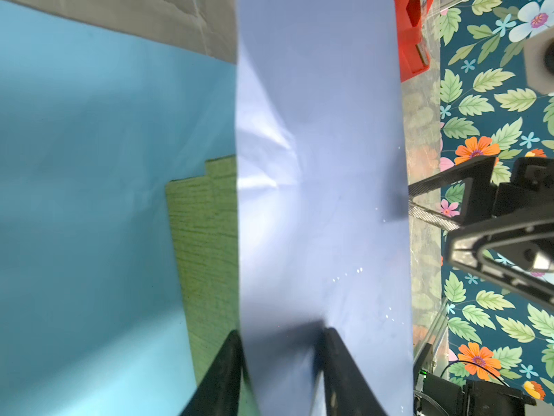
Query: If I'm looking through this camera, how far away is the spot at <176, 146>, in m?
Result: 0.123 m from the camera.
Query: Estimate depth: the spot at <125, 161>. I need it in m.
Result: The camera is 0.108 m from the spot at <125, 161>.
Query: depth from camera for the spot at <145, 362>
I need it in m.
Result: About 0.113 m from the camera.
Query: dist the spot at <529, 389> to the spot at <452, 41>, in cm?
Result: approx 82.6 cm
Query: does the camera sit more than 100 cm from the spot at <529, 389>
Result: no
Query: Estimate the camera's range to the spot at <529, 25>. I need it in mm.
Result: 490 mm from the camera.
